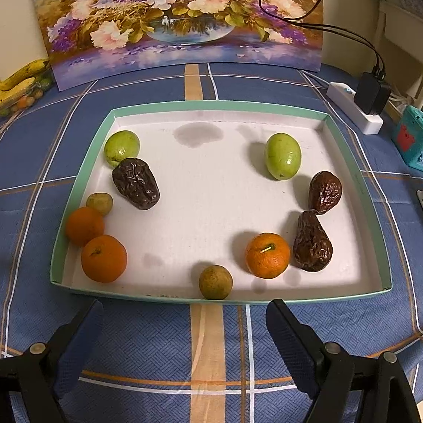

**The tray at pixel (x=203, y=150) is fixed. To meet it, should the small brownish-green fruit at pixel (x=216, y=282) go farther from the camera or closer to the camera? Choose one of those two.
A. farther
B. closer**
A

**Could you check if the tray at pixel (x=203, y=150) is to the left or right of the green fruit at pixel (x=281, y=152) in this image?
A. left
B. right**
A

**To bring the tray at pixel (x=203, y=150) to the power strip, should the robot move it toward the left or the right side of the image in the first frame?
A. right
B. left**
A

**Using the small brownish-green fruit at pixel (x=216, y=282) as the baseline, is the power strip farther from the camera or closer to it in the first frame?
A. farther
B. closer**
A

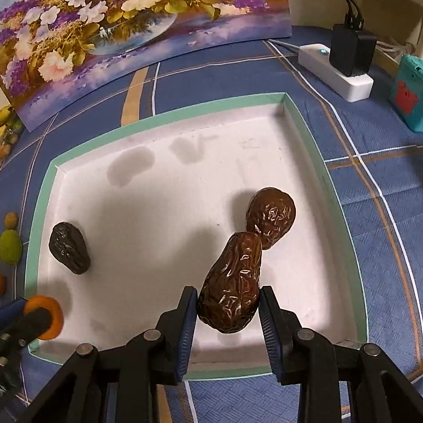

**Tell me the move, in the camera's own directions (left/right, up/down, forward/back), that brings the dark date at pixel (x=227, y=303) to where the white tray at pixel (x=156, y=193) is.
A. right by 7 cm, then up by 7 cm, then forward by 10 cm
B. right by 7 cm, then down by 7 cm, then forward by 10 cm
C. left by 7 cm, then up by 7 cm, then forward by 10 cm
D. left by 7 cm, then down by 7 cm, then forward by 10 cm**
C

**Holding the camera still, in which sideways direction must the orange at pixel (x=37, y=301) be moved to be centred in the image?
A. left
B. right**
B

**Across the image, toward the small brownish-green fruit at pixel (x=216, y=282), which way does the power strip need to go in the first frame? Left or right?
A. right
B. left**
B

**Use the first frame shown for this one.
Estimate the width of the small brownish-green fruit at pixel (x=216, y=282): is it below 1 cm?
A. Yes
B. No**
B

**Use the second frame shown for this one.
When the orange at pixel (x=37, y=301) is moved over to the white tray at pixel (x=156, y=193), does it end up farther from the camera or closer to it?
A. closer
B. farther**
B

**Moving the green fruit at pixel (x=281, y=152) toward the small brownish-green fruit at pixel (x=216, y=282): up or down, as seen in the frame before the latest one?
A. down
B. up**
A

